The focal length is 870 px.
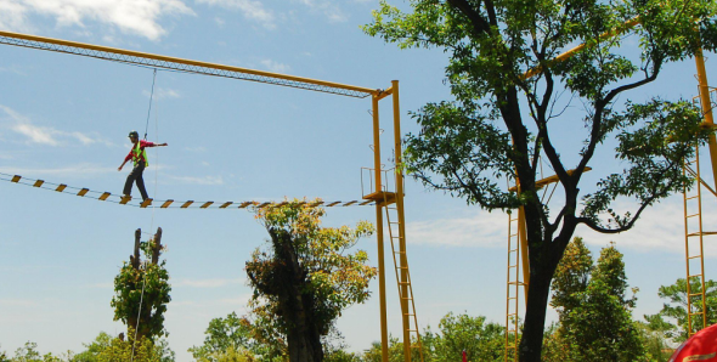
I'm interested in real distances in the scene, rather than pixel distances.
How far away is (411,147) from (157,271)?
24.5 metres

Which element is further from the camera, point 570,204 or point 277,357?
point 277,357

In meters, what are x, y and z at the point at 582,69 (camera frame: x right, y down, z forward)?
(3.09, -1.53, 12.44)

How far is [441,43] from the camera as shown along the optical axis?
518 inches

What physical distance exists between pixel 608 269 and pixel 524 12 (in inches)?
720

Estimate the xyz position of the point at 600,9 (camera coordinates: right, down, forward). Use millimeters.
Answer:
(3368, -2391, 12593)

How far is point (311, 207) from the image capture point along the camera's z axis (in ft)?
91.6

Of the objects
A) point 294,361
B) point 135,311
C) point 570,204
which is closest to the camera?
point 570,204

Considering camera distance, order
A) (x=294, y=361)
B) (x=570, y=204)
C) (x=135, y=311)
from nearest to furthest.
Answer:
(x=570, y=204) → (x=294, y=361) → (x=135, y=311)

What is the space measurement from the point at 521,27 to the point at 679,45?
2069mm

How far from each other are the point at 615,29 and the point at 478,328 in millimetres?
28527

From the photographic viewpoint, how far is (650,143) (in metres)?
12.3

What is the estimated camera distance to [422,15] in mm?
13637

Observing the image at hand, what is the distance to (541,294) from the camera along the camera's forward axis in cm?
1253

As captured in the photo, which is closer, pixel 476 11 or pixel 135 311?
pixel 476 11

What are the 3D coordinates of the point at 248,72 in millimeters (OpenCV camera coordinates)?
(-2277, -2229, 17880)

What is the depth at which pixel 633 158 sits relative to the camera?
12540 mm

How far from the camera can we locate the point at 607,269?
29.0 metres

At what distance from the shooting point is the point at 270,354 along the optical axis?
2907 cm

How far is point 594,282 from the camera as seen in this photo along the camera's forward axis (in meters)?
27.2

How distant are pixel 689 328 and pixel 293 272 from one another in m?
14.2

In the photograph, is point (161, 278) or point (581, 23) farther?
point (161, 278)

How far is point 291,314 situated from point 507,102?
1690cm
